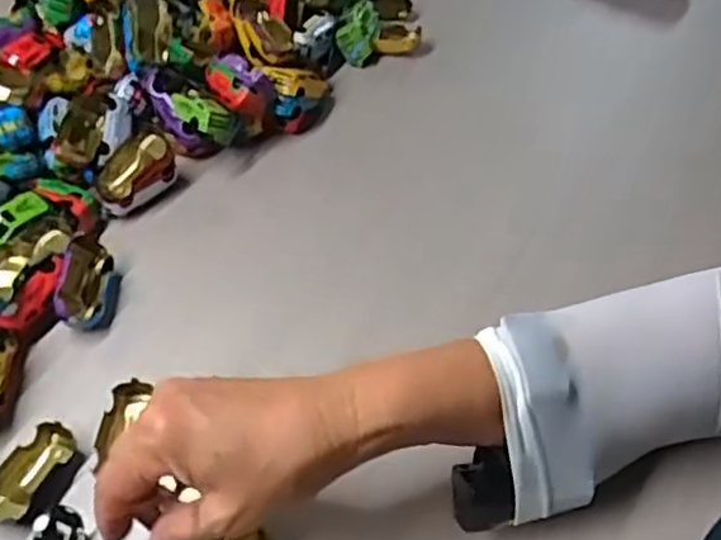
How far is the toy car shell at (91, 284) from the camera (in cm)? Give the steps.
Edge pixels: (87, 236), (87, 333)
True span ≈ 6.6 cm
Apparent span = 333 - 236 = 97 px
Focal length ≈ 780 px
Distance from the camera = focal length × true span / apparent span = 780 × 6.6 / 97 = 53.1 cm
